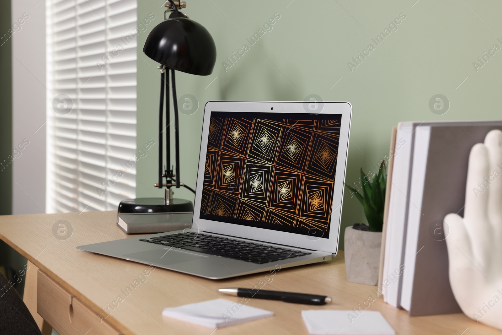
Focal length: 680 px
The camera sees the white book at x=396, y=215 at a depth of 792 mm.
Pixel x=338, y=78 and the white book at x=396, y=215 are 381 mm apart.
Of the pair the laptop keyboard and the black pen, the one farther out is the laptop keyboard.
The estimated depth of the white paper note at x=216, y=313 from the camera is 729 mm.
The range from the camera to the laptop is 1075 mm.
